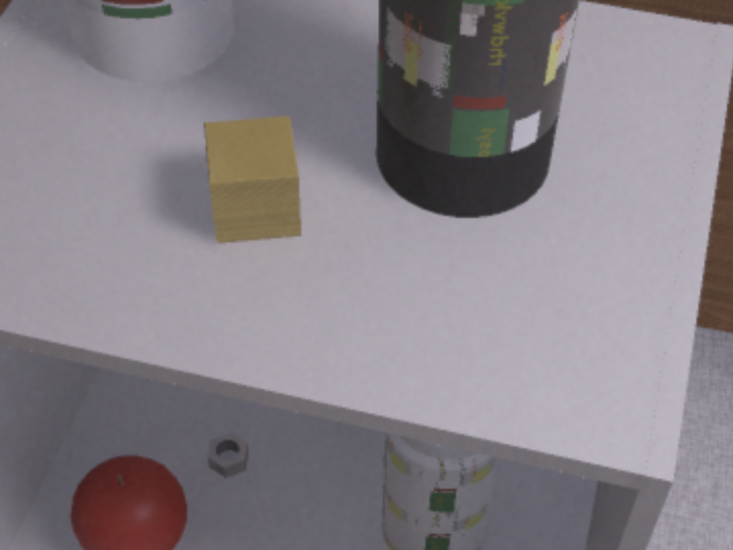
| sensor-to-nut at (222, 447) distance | 0.858 metres |
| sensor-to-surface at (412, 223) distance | 0.601 metres |
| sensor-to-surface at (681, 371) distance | 0.543 metres |
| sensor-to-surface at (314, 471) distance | 0.853 metres |
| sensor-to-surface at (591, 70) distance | 0.677 metres |
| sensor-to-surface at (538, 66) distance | 0.544 metres |
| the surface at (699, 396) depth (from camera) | 0.913 metres |
